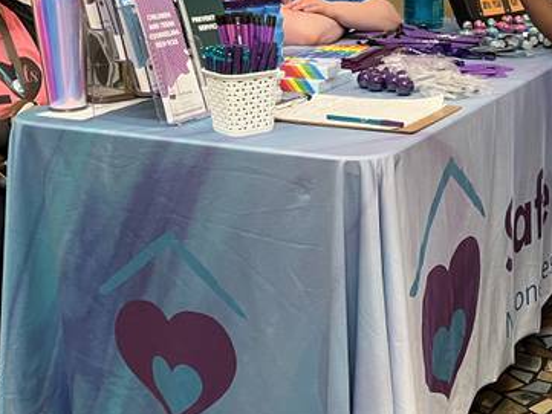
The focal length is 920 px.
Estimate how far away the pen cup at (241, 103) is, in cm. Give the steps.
Edges: (203, 91), (281, 92)
True size ≈ 13.5 cm
Apparent size = √((281 − 203)² + (92 − 91)²) = 78 px
Depth = focal length × true size ÷ apparent size = 920 × 13.5 ÷ 78 = 159.2 cm
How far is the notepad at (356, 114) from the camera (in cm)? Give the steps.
Edges: (275, 108), (458, 110)
True size ≈ 34.3 cm
Apparent size = √((458 − 275)² + (110 − 108)²) = 183 px
Depth = focal length × true size ÷ apparent size = 920 × 34.3 ÷ 183 = 172.4 cm
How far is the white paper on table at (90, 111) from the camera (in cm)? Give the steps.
Edges: (35, 113), (145, 99)
True size ≈ 21.0 cm
Apparent size = √((145 − 35)² + (113 − 99)²) = 111 px
Depth = focal length × true size ÷ apparent size = 920 × 21.0 ÷ 111 = 174.1 cm
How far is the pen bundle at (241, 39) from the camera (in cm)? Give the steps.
Edges: (200, 55), (281, 55)
True size ≈ 13.9 cm
Apparent size = 281 − 200 = 81 px
Depth = focal length × true size ÷ apparent size = 920 × 13.9 ÷ 81 = 157.9 cm
